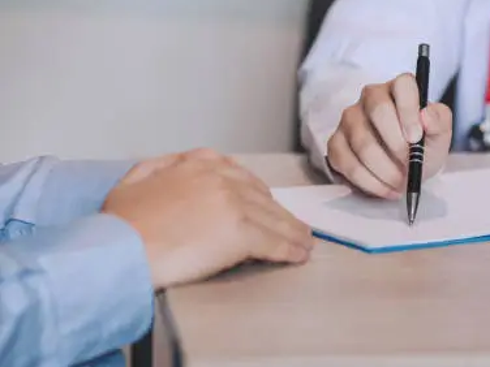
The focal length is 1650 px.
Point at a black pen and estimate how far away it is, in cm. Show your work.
Location: (417, 147)
Edges: (411, 225), (425, 44)
Size in the image = sqrt((425 - 411)^2 + (225 - 44)^2) = 182 px
Physical size: about 12.3 cm
Depth = focal length * physical size / size in the image = 1650 * 12.3 / 182 = 111.5 cm
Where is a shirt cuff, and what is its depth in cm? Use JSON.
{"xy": [90, 289], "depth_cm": 95.2}
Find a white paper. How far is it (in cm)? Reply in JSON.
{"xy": [477, 208], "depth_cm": 115.3}
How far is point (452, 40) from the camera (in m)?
1.569
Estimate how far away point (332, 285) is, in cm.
98.6
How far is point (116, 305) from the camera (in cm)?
96.0
